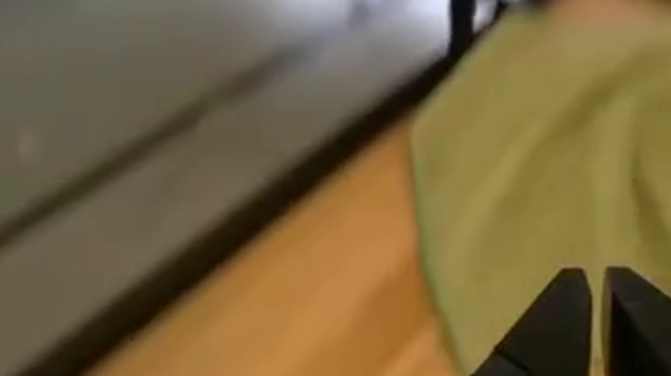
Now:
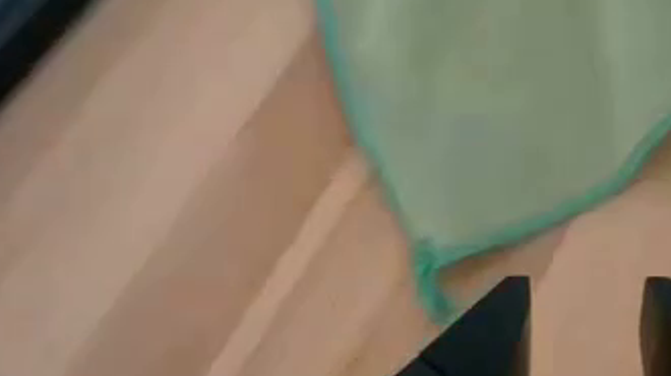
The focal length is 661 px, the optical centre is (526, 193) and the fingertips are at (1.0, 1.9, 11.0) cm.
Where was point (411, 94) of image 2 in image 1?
[474, 290]
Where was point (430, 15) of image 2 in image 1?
[490, 245]
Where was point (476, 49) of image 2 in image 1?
[517, 267]
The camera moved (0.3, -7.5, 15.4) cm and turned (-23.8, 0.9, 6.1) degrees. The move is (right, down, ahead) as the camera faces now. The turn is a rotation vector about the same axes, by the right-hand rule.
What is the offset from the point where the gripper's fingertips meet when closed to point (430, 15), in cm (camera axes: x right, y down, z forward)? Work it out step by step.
Same point in image 1: (490, 245)
Lens distortion: small
Corrected for the turn = (490, 245) rotated by (23.8, -0.9, -6.1) degrees = (468, -34)
Parallax in y = -34 − 15 = -49 px
Pixels from centre = -34 − 193 = -227 px
Depth = (focal length × move down − pixels from centre × move ahead) ÷ parallax = (661 × (-7.5) − (-227) × 15.4) ÷ (-49) = (-4957.5 − (-3495.8)) ÷ (-49) = -1461.7 ÷ (-49) = 29.8 cm
Right of the camera = (x − centre x) × depth ÷ focal length = (430 − 526) × 29.8 ÷ 661 = -4.3 cm
Down from the camera = (y − centre y) × depth ÷ focal length = (15 − 193) × 29.8 ÷ 661 = -8.0 cm
Offset = (right, down, depth) − fingertips = (-4.3, -8.0, 29.8) − (1.0, 1.9, 11.0) = (-5.3, -9.9, 18.8) cm
Would the fingertips close on that exact spot? no
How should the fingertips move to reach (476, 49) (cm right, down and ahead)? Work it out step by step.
Same point in image 1: (517, 267)
Lens distortion: small
Corrected for the turn = (517, 267) rotated by (23.8, -0.9, -6.1) degrees = (499, -13)
Parallax in y = -13 − 49 = -62 px
Pixels from centre = -13 − 193 = -206 px
Depth = (focal length × move down − pixels from centre × move ahead) ÷ parallax = (661 × (-7.5) − (-206) × 15.4) ÷ (-62) = (-4957.5 − (-3172.4)) ÷ (-62) = -1785.1 ÷ (-62) = 28.8 cm
Right of the camera = (x − centre x) × depth ÷ focal length = (476 − 526) × 28.8 ÷ 661 = -2.2 cm
Down from the camera = (y − centre y) × depth ÷ focal length = (49 − 193) × 28.8 ÷ 661 = -6.3 cm
Offset = (right, down, depth) − fingertips = (-2.2, -6.3, 28.8) − (1.0, 1.9, 11.0) = (-3.2, -8.2, 17.8) cm
Would the fingertips close on that exact spot? no
